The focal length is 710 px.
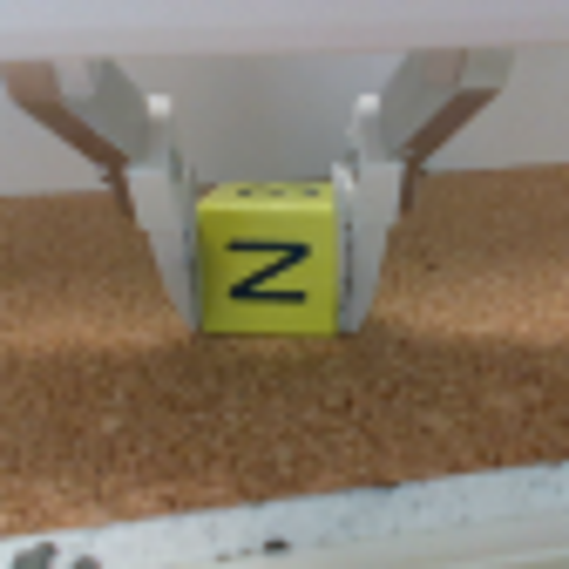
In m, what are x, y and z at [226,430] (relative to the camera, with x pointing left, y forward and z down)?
(0.012, 0.138, 0.028)

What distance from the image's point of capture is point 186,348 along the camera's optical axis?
0.18 m

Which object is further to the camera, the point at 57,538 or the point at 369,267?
the point at 369,267

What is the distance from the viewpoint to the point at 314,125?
403 mm

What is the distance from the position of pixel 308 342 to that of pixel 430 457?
0.06 meters

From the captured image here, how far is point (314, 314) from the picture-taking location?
189 mm

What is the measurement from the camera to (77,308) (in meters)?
0.21

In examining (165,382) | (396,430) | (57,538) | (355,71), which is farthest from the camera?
(355,71)

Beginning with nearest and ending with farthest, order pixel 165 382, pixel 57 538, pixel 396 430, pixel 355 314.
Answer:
pixel 57 538, pixel 396 430, pixel 165 382, pixel 355 314

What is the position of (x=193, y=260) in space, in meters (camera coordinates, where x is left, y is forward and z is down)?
(0.025, 0.178, -0.006)

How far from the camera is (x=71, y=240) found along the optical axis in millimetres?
286

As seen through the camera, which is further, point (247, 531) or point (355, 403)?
point (355, 403)

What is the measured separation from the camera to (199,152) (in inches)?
15.68

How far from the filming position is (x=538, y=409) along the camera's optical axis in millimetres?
144

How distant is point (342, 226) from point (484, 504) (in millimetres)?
76

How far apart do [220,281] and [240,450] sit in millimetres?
64

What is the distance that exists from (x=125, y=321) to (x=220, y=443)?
2.87 inches

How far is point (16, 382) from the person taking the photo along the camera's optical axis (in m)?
0.16

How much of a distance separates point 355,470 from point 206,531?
1.08 inches

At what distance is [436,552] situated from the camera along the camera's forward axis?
0.12m

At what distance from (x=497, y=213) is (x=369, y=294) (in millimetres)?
158

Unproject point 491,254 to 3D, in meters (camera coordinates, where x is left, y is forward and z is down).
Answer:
(-0.071, 0.254, -0.011)

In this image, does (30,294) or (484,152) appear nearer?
(30,294)
